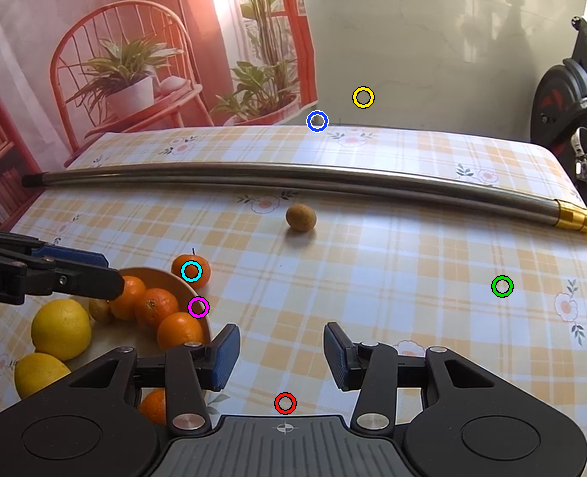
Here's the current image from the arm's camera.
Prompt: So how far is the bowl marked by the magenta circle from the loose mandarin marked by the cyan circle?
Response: Just about 0.040 metres.

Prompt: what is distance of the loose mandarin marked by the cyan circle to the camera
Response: The depth is 0.256 metres.

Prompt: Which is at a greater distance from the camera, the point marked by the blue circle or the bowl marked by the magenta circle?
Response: It would be the point marked by the blue circle.

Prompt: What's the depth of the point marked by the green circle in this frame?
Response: Estimated at 0.229 metres.

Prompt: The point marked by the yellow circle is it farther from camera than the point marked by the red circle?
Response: yes

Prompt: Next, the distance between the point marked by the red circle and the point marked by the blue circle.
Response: My estimate is 1.321 metres.

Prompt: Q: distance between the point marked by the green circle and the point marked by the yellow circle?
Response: Best guess: 1.275 metres.

